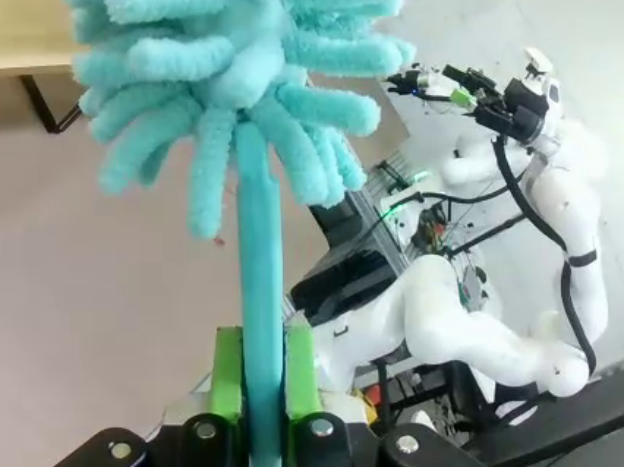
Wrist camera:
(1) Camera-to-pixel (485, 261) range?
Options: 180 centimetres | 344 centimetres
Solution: 344 centimetres
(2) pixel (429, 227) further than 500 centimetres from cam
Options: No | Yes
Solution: No
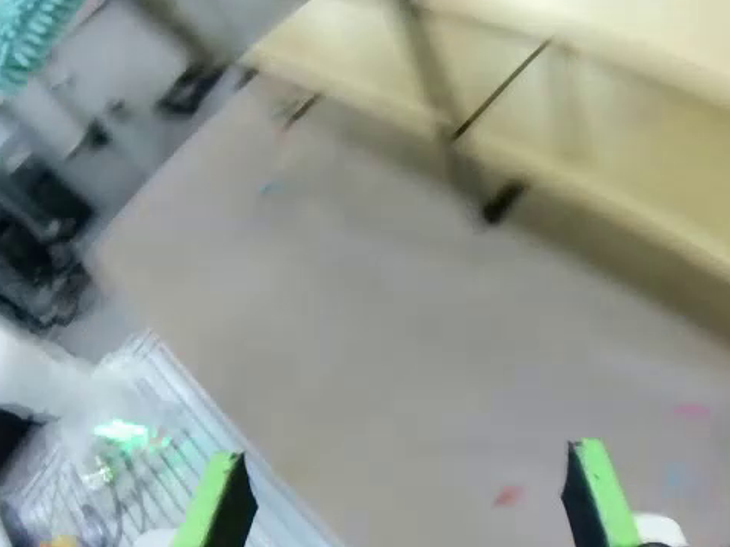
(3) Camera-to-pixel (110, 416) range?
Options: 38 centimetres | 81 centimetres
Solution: 81 centimetres
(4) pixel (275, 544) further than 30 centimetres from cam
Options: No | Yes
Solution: Yes
